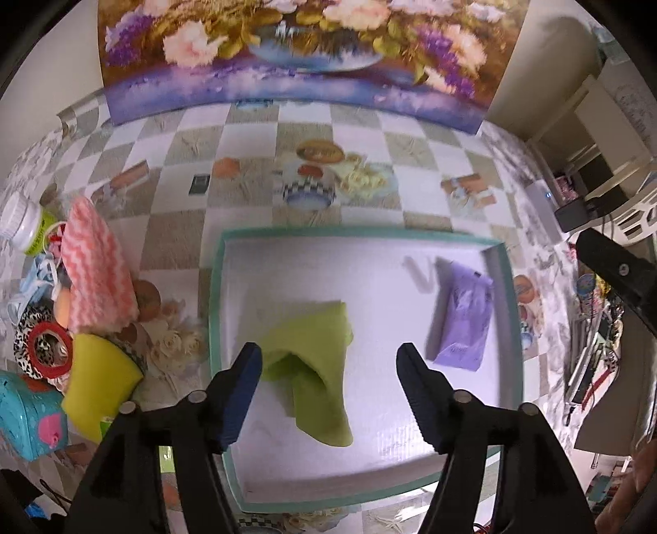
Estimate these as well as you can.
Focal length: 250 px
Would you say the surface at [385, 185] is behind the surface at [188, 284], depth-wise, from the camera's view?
Yes.
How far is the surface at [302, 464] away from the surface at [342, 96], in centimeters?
About 41.4 cm apart.
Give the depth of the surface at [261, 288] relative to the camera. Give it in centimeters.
Looks like 20.2 cm.
